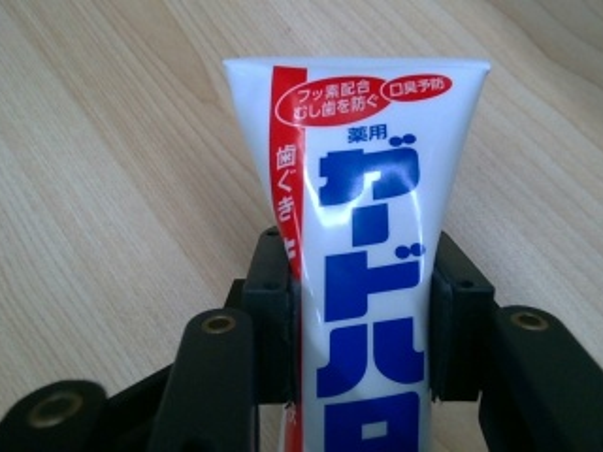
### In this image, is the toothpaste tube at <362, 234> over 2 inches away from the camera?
Yes

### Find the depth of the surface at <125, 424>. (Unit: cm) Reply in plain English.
The surface at <125, 424> has a depth from the camera of 6.2 centimeters.

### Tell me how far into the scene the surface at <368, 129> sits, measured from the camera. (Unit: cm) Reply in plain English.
The surface at <368, 129> lies at roughly 7.3 centimeters from the camera.

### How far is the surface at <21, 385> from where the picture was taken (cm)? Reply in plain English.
The surface at <21, 385> is at a depth of 12.8 centimeters.

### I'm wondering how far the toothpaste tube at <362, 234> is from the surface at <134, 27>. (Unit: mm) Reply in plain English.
Straight-line distance, the surface at <134, 27> to the toothpaste tube at <362, 234>: 131 millimeters.

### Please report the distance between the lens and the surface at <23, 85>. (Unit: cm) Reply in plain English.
The camera sees the surface at <23, 85> at a depth of 15.0 centimeters.

